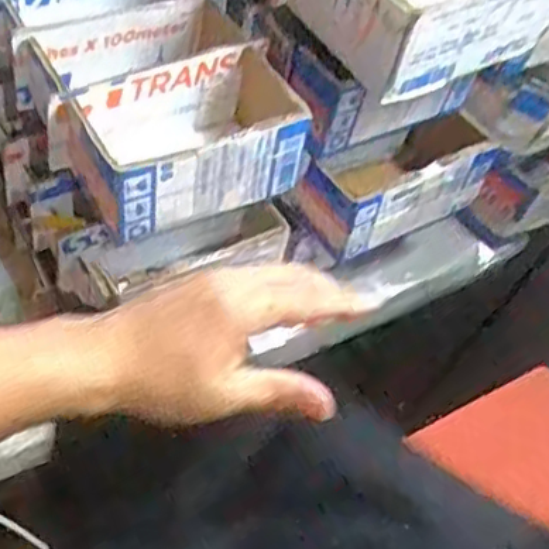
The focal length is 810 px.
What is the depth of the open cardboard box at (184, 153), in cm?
60.1
